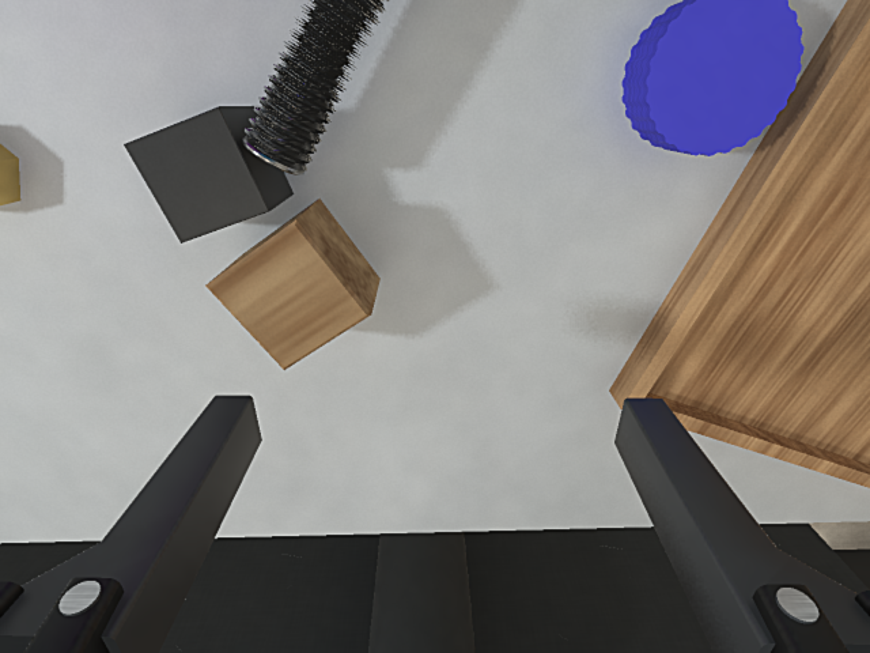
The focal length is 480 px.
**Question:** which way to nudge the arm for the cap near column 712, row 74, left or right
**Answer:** right

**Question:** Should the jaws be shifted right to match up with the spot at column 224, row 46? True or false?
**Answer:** false

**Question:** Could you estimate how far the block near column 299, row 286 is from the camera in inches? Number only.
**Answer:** 5.7

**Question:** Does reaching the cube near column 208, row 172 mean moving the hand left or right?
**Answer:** left

